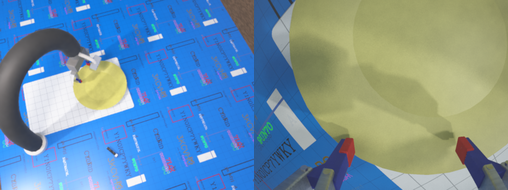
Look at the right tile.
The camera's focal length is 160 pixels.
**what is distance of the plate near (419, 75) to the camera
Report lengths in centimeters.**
11.8 centimeters, roughly.

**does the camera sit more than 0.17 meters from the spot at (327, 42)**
no

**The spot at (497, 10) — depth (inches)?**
Around 3.8 inches.

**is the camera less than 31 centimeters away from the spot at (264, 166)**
yes

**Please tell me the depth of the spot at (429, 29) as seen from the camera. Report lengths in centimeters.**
Roughly 10.9 centimeters from the viewpoint.

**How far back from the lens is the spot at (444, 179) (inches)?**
Close to 5.7 inches.

